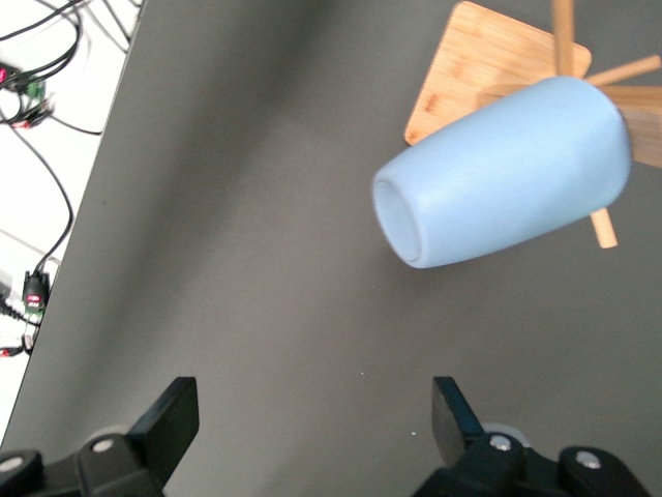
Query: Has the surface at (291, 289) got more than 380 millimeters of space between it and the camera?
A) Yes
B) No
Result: A
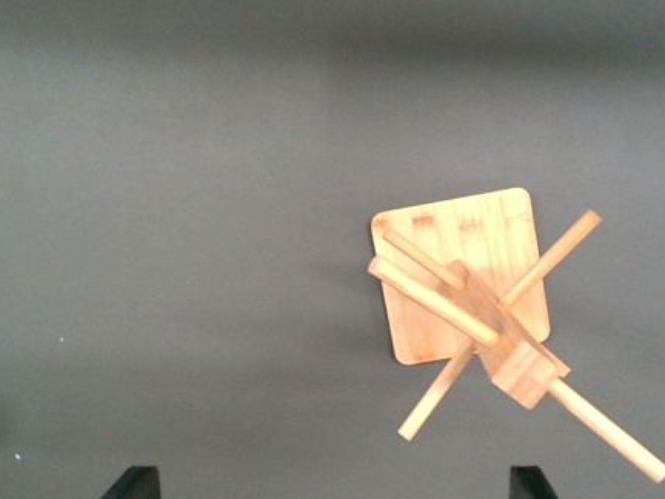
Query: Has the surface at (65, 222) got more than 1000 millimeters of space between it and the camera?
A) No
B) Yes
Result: A
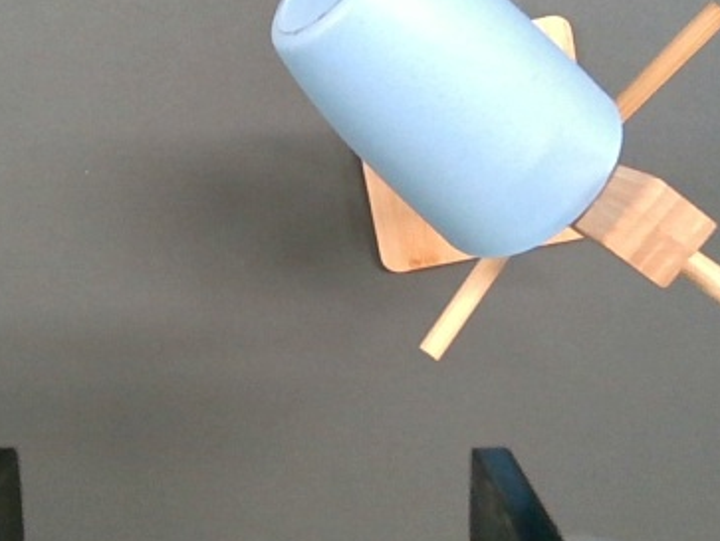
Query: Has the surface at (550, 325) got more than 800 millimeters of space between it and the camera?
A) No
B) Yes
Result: A
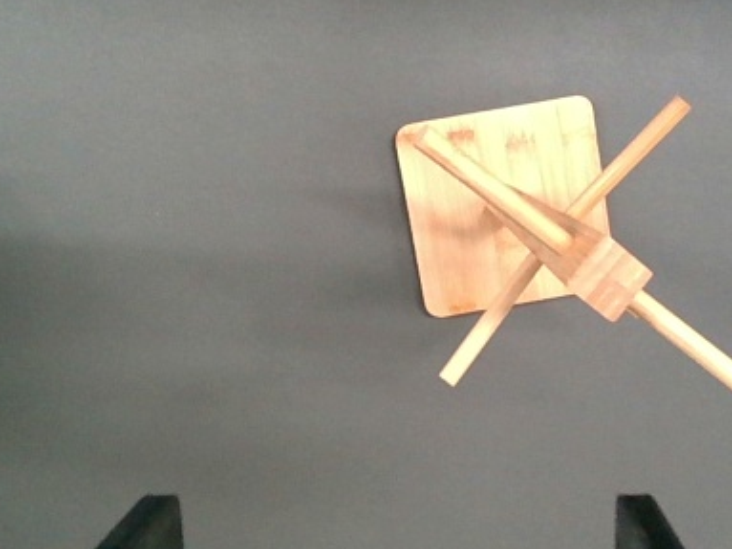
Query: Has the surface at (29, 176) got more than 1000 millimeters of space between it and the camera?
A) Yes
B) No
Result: B
